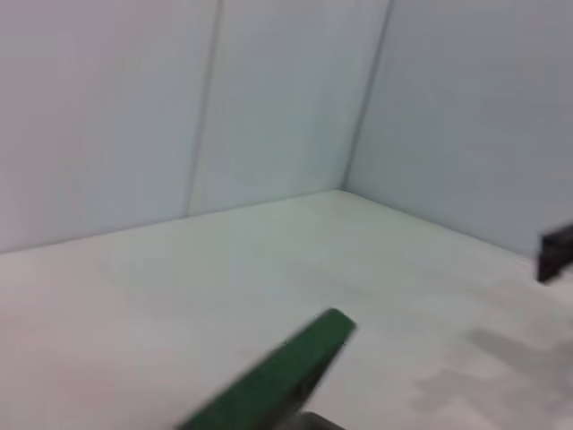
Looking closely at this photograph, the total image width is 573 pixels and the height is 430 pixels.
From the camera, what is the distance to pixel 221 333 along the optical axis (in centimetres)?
37.9

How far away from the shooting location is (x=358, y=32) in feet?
2.452

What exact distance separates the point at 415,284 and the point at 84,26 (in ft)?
1.256

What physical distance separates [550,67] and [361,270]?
0.391 meters

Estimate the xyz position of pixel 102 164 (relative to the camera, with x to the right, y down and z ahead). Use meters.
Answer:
(-0.148, -0.044, 0.455)

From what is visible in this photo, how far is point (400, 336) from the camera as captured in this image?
0.440m

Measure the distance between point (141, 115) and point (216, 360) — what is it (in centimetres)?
23.1

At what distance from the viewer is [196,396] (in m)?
0.310

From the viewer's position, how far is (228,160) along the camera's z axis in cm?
60.1

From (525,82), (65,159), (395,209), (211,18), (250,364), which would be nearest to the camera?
(250,364)

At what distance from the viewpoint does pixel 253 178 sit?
658 mm

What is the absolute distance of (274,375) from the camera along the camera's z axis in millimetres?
203

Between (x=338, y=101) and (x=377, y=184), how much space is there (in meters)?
0.155

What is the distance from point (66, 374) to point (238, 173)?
1.183ft

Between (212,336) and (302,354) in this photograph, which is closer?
(302,354)

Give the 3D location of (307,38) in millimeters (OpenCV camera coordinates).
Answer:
(32, -211, 645)

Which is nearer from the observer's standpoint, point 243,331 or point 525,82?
point 243,331

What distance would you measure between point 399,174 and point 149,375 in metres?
0.596

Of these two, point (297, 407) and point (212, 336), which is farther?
point (212, 336)

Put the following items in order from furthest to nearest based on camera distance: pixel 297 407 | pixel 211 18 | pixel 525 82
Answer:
pixel 525 82 → pixel 211 18 → pixel 297 407

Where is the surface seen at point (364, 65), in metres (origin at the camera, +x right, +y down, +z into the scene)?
(0.123, -0.223, 0.802)

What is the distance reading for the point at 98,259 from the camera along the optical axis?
441mm

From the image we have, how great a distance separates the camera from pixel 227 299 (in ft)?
1.407
